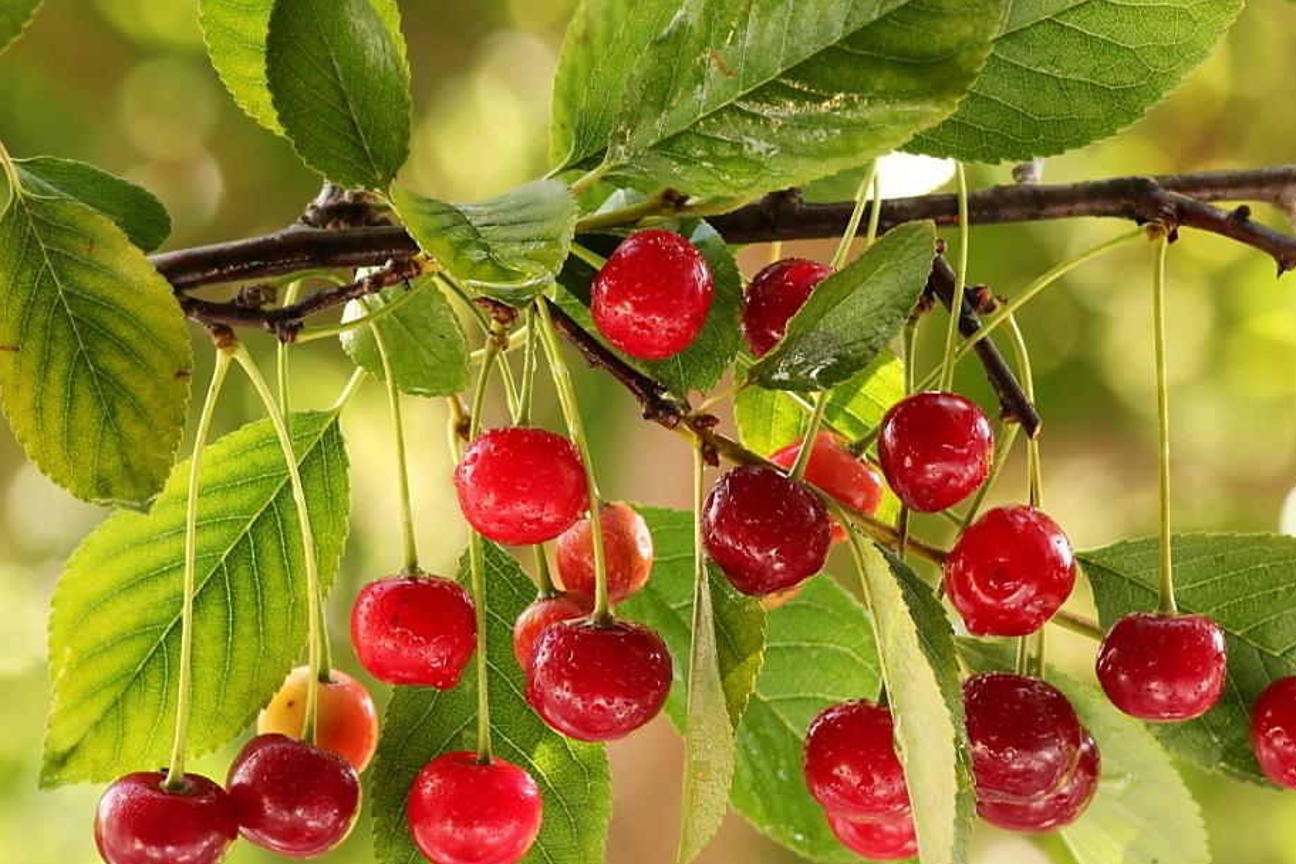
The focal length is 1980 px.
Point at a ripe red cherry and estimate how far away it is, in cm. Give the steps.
Location: (164, 833)
Edge pixels: (95, 829), (238, 834)
Size in pixels = √((238 - 95)² + (834 - 829)²) = 143 px
Real size ≈ 2.0 cm
Distance from the camera = focal length · real size / size in pixels = 1980 · 2.0 / 143 = 27.7 cm
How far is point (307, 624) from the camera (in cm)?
31.1
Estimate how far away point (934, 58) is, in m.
0.243
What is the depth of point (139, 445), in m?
0.268
